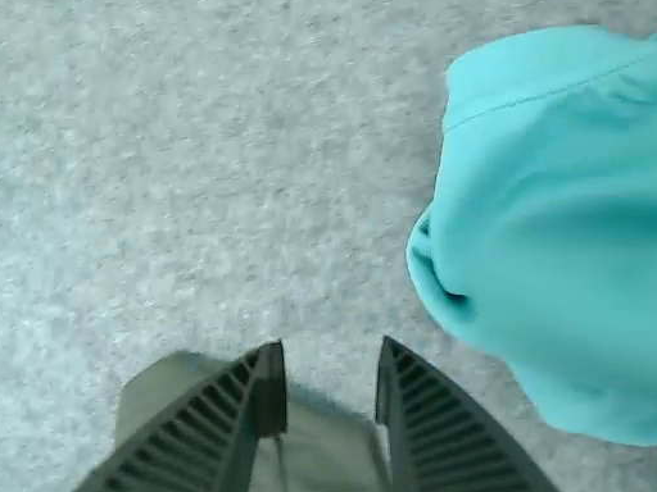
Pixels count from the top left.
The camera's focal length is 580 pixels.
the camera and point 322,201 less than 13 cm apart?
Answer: no
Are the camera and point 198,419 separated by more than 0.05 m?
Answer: yes
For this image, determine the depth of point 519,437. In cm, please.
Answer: 24.1 cm
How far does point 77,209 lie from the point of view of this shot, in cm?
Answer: 32.5 cm
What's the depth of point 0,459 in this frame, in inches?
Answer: 12.2 in
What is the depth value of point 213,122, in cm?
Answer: 31.0 cm
